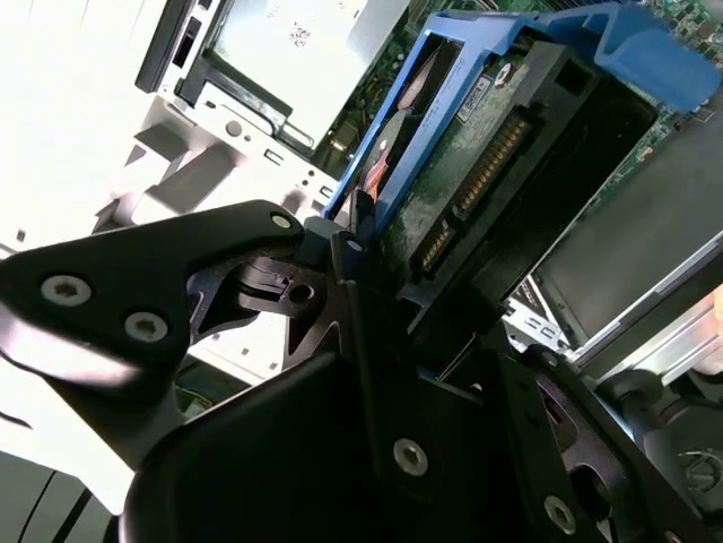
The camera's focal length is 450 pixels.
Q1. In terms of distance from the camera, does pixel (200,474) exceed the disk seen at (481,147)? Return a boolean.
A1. False

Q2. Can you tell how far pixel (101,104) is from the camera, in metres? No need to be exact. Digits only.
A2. 0.41

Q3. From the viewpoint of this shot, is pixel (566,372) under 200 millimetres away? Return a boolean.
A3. True

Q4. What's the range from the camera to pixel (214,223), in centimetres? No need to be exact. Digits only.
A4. 10

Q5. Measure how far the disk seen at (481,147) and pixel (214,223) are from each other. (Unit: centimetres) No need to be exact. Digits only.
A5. 6

